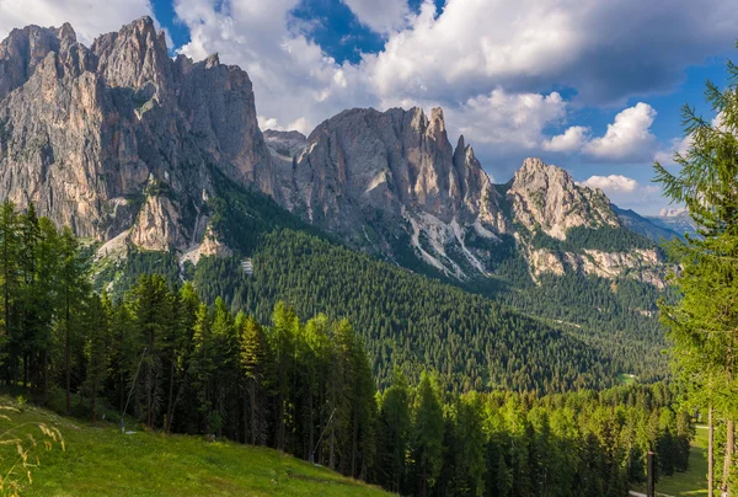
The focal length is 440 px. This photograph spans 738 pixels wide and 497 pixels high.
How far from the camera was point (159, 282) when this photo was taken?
4856cm

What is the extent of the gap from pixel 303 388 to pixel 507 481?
38659mm

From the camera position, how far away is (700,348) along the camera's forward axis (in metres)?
19.7

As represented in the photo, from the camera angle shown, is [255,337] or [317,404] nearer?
[255,337]

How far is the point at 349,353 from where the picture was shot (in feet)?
179

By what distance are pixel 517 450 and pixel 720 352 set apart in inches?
2384

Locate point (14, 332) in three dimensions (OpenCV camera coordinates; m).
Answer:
(-33.73, 8.01, 41.44)

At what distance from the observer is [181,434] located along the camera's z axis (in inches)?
1889

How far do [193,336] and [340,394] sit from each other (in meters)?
18.6

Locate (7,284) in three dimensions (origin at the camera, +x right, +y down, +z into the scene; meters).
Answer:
(-33.15, 3.33, 40.03)

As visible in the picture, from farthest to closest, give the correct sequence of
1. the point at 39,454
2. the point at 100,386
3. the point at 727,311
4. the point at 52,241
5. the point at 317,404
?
1. the point at 317,404
2. the point at 100,386
3. the point at 52,241
4. the point at 39,454
5. the point at 727,311

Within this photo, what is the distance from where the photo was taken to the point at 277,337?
53.8 meters

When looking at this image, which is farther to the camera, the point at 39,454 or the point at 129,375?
the point at 129,375

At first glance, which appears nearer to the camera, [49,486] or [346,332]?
[49,486]

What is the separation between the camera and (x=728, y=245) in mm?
18172

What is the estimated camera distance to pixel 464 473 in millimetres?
64438

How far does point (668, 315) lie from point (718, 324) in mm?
2217

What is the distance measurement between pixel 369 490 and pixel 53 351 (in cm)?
3444

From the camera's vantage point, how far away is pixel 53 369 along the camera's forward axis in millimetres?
52625

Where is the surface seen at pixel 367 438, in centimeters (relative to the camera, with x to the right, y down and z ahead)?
(-25, 2553, 5856)

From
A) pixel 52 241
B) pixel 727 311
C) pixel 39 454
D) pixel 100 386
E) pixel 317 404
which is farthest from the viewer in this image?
pixel 317 404

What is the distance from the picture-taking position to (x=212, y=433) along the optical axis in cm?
5288

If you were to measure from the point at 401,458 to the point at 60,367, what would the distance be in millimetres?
47507
